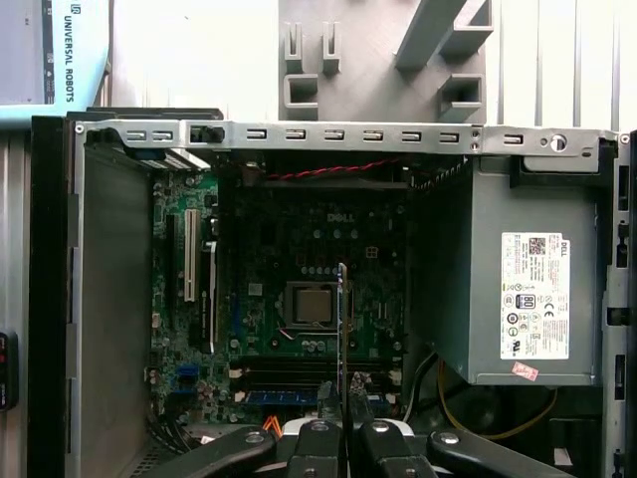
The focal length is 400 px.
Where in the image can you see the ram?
(341, 320)

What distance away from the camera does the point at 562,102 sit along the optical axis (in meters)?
0.395

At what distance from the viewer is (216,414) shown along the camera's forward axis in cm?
37.8

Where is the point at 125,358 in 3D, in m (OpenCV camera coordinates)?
(-0.162, 0.097, 0.332)

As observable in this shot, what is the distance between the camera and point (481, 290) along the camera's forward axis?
240mm

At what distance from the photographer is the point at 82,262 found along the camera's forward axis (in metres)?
0.231

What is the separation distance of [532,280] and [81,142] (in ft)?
0.925

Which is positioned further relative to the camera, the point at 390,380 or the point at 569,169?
the point at 390,380

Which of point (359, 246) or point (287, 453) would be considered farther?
point (359, 246)

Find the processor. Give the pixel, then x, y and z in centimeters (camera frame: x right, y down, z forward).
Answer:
(311,301), at (-0.6, 5.4, 37.4)

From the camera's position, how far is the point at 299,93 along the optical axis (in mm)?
369

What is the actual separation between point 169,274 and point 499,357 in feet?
0.942

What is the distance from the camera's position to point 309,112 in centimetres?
36.0

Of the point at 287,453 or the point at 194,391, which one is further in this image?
the point at 194,391

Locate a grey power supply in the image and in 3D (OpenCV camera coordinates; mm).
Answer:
(517, 289), at (122, 27, 239)

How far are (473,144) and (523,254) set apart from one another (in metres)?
0.074

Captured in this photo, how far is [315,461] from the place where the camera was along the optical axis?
94 millimetres

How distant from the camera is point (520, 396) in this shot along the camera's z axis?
14.28 inches

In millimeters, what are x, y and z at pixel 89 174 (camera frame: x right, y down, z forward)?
(-161, -49, 277)

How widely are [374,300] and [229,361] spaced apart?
0.152 meters
